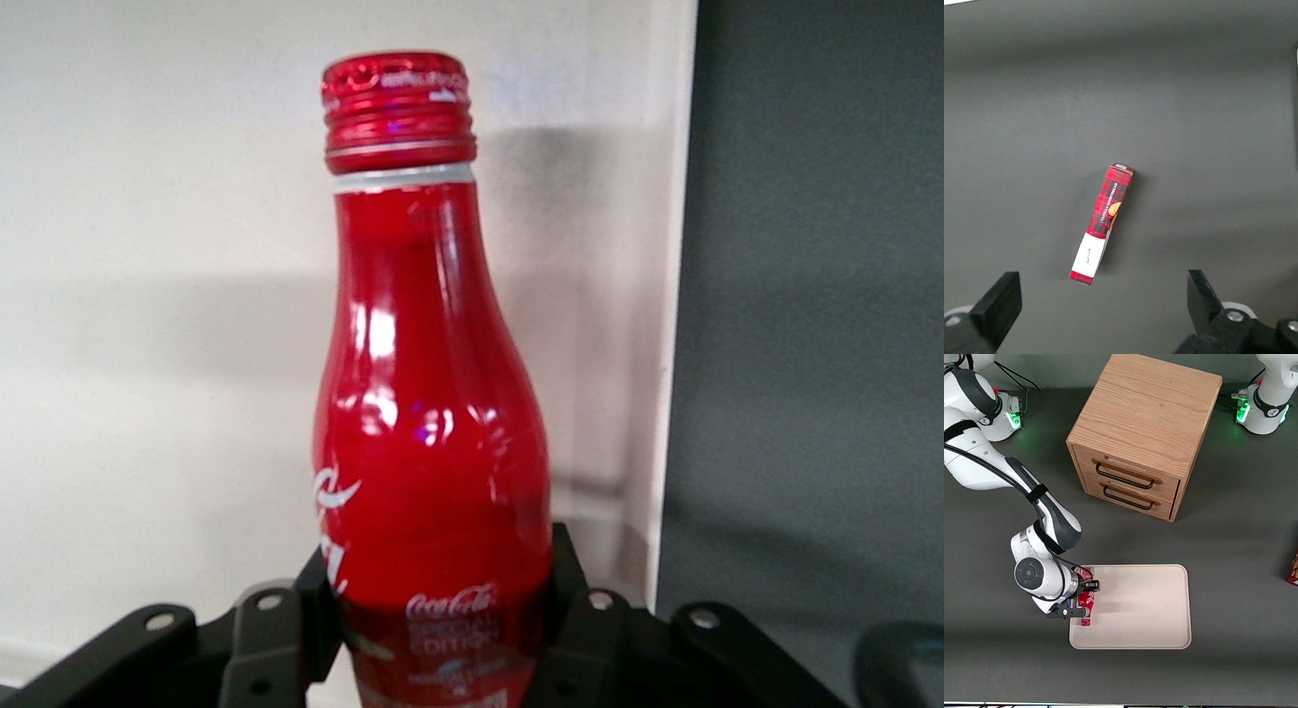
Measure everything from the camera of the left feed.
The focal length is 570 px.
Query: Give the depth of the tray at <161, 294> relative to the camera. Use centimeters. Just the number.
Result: 18.8
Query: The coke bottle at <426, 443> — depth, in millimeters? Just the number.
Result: 104
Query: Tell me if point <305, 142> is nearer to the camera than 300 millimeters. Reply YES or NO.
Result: YES
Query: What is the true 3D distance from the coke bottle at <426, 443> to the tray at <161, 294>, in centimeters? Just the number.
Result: 13.2
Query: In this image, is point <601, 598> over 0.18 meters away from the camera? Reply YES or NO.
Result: NO
